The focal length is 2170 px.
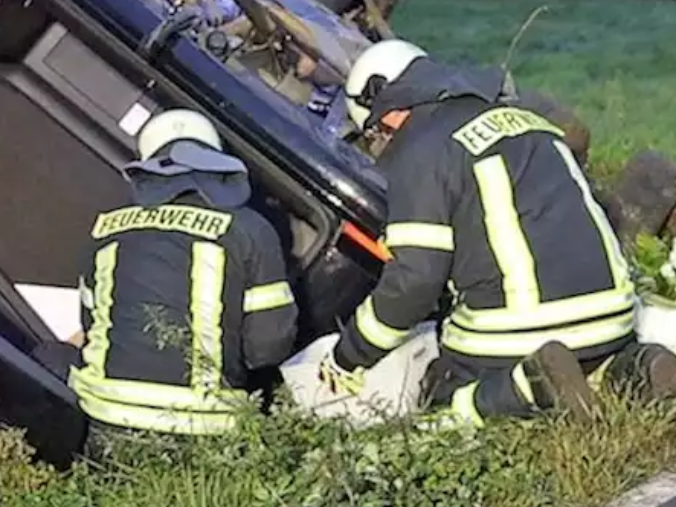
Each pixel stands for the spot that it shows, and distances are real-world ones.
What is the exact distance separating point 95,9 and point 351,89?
0.73 m

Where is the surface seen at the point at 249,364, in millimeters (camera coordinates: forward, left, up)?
(5025, 205, -256)

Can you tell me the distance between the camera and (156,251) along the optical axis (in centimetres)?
480

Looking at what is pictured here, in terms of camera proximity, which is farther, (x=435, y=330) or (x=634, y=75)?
(x=634, y=75)

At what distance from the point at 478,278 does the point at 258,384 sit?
2.01 feet

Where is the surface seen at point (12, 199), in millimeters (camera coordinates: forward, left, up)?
(5385, 811, 135)

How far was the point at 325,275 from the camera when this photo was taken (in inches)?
209

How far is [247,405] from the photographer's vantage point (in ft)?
15.8

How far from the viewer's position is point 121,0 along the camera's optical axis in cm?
497

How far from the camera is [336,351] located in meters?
5.24

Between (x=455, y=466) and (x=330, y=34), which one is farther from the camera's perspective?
(x=330, y=34)

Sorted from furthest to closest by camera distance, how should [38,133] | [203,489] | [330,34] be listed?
[330,34] > [38,133] > [203,489]

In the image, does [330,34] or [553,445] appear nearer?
[553,445]

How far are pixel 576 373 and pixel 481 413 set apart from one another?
26 centimetres

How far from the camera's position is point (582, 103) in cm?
1333

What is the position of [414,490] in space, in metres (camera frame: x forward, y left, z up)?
(4.51, -0.16, -0.49)

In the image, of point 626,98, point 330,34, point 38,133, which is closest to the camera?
point 38,133

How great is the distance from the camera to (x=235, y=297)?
486cm

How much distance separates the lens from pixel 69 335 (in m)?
5.43

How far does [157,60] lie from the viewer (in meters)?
4.96

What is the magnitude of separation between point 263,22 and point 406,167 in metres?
0.79

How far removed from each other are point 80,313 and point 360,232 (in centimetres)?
77

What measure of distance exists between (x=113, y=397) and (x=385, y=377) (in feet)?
2.38
